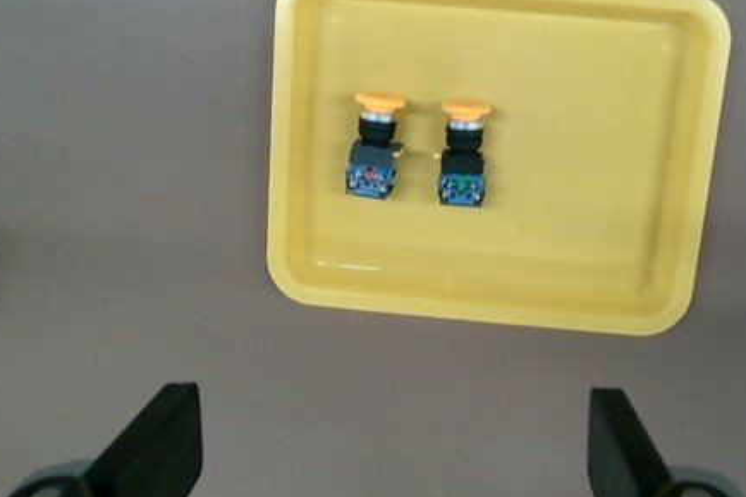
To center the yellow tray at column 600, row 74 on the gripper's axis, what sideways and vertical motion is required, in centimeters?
13.4 cm right / 8.6 cm up
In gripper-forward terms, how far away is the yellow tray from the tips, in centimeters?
36.3 cm
